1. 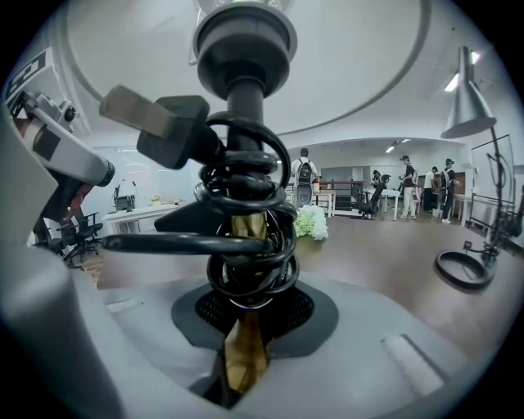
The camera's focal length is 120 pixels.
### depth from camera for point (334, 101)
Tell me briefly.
Roughly 2.386m.

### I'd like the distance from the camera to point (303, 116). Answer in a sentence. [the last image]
I'd estimate 3.113m.

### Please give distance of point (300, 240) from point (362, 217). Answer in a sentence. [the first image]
My estimate is 2.979m.

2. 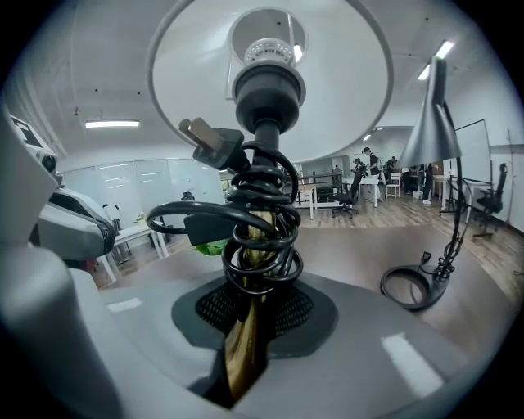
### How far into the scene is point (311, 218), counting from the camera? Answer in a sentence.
The depth is 2.658m.

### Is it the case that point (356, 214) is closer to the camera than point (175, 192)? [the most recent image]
yes

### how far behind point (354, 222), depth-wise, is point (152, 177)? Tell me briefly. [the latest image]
Roughly 1.101m farther from the camera.

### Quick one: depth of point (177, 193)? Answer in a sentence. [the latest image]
That's 3.721m.

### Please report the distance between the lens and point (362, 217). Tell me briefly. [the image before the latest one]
Looks like 2.346m.

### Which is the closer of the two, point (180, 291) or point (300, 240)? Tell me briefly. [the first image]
Point (180, 291), it seems.

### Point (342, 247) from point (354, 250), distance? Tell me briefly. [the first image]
approx 0.028m

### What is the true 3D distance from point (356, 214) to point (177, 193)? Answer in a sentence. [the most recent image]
That's roughly 5.155m.

